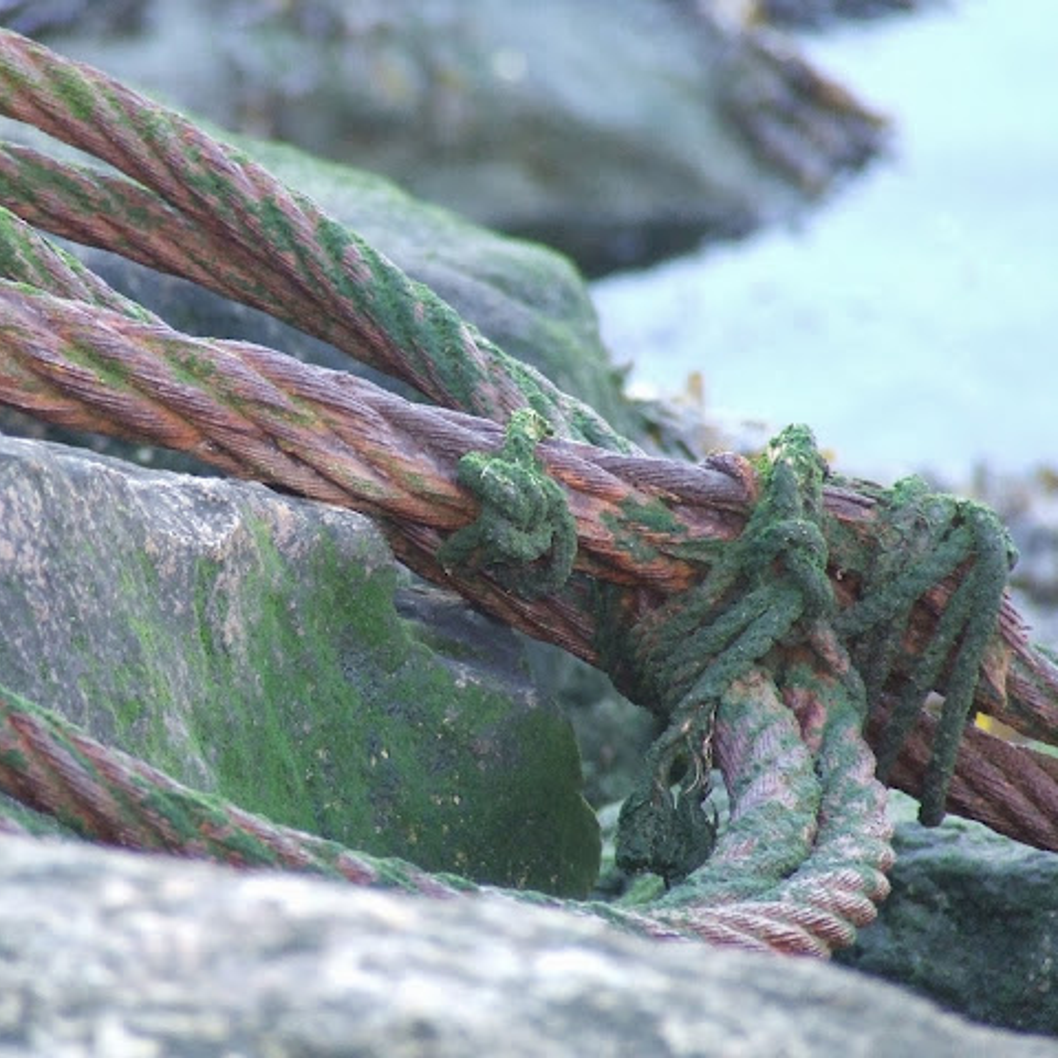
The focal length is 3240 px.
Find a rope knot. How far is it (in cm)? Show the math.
Position in the image: (516, 514)
Endpoints: (510, 417), (523, 596)
Span in the image = √((523 - 510)² + (596 - 417)²) = 179 px
True span ≈ 7.9 cm
Distance = focal length · true span / span in the image = 3240 · 7.9 / 179 = 143.0 cm
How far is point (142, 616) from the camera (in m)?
1.370
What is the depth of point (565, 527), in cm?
144.1
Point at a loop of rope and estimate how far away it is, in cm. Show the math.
Position in the image: (724, 651)
Endpoints: (635, 867), (812, 435)
Span in the image = √((812 - 635)² + (867 - 435)²) = 467 px
True span ≈ 21.2 cm
Distance = focal length · true span / span in the image = 3240 · 21.2 / 467 = 147.1 cm
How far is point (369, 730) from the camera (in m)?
1.455
